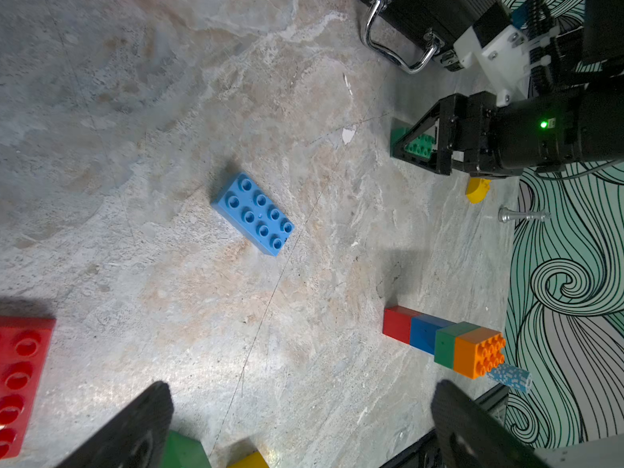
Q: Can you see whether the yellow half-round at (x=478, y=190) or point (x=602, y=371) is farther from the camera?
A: Point (x=602, y=371).
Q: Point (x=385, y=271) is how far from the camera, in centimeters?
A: Approx. 35.1 cm.
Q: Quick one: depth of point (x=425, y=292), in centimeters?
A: Approx. 41.5 cm.
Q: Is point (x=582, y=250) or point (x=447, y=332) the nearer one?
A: Point (x=447, y=332).
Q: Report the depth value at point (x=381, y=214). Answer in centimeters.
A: Approx. 33.8 cm.
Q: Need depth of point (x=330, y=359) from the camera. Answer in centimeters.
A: Approx. 29.8 cm.
